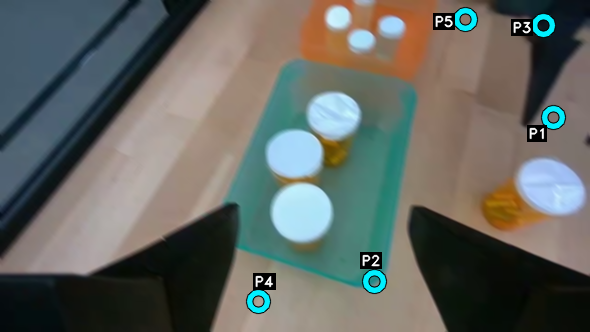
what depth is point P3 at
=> About 21.1 cm.
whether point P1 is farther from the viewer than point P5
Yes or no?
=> No.
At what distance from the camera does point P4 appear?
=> About 25.9 cm.
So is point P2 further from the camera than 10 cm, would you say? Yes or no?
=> Yes.
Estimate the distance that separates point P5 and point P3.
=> About 22.0 cm.
